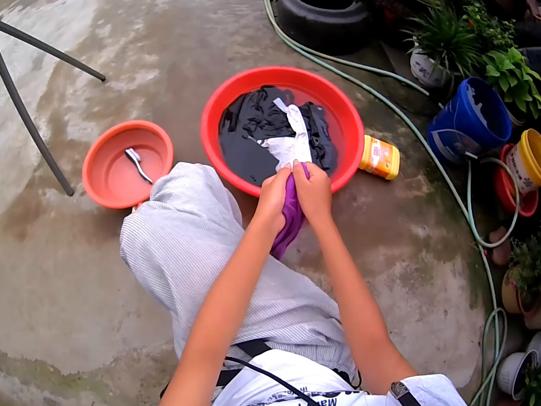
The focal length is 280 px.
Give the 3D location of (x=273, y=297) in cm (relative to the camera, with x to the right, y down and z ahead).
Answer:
(0.8, 15.4, 43.7)

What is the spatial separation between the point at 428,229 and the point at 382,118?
0.54m

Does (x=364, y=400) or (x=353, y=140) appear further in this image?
(x=353, y=140)

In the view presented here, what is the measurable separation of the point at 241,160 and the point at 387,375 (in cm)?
84.3

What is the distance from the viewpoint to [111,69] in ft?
4.13

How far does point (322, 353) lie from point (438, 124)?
1.16 m

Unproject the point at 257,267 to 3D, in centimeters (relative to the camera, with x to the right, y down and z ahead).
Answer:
(-1.8, 9.3, 39.4)

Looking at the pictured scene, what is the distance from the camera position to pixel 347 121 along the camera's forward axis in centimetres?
98.6

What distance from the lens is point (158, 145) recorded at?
1.03 m

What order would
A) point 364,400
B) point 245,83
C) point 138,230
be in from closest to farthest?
point 364,400
point 138,230
point 245,83

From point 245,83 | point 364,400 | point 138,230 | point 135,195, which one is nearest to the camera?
point 364,400

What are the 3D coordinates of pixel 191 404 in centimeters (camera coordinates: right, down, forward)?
(-8.1, 23.3, 24.8)

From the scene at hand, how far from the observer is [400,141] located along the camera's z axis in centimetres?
116.0

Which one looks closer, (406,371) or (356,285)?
(406,371)

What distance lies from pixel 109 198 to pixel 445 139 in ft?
4.63

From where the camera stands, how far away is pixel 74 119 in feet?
3.64

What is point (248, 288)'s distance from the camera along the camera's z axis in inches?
15.08

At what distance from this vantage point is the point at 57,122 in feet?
3.58

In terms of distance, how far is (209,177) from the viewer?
56.2 cm

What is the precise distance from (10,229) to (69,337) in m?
0.64

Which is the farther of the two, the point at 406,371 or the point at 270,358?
the point at 270,358

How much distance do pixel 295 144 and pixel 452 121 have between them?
0.71 meters

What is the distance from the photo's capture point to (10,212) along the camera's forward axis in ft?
3.03
